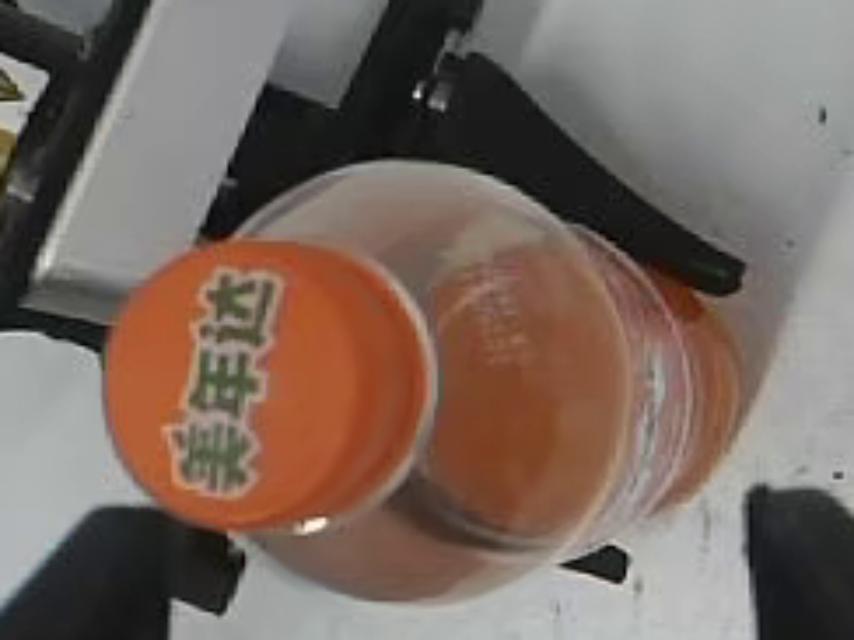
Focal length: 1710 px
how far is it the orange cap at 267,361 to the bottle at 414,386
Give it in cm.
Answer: 1.8 cm
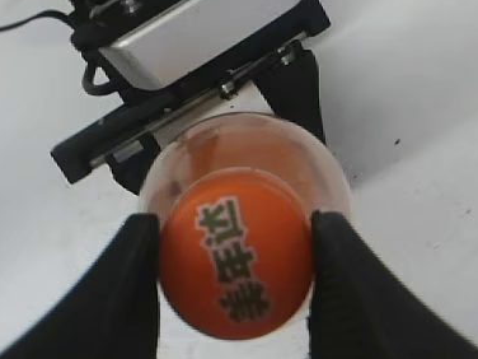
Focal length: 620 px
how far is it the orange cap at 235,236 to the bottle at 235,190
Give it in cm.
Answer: 0.8 cm
